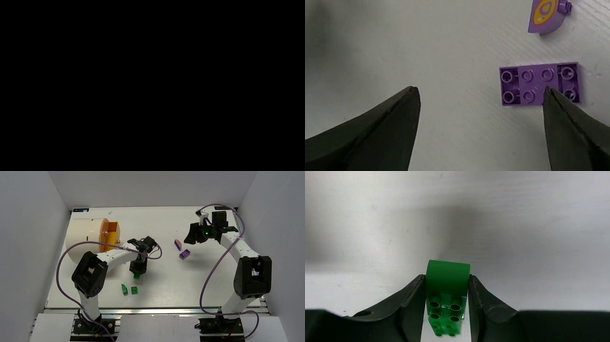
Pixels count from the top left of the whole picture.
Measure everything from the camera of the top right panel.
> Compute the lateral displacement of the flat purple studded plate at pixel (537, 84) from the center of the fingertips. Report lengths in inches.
right: 1.5 in
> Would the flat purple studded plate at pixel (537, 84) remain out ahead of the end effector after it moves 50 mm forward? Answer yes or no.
yes
